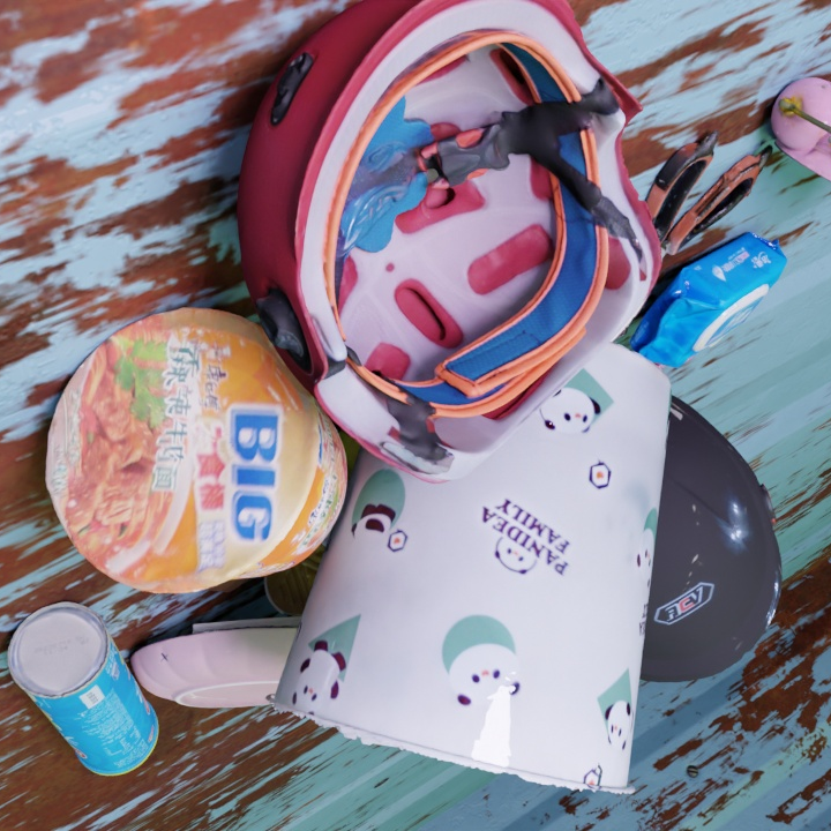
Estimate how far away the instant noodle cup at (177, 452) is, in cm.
59.6
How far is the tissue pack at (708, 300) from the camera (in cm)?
92.0
